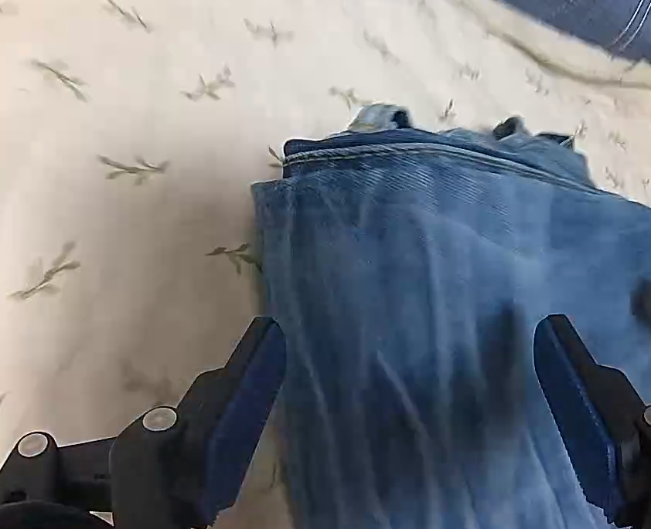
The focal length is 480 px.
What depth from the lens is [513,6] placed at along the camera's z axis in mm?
400

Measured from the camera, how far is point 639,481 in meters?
0.063

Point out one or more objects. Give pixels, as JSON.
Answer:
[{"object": "cream bedspread", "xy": [16, 59]}]

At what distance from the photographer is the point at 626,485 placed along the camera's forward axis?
63mm

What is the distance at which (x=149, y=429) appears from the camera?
0.268 feet

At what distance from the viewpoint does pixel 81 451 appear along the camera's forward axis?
81mm

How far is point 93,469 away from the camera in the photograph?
0.076 m

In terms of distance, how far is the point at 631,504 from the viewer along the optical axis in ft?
0.198
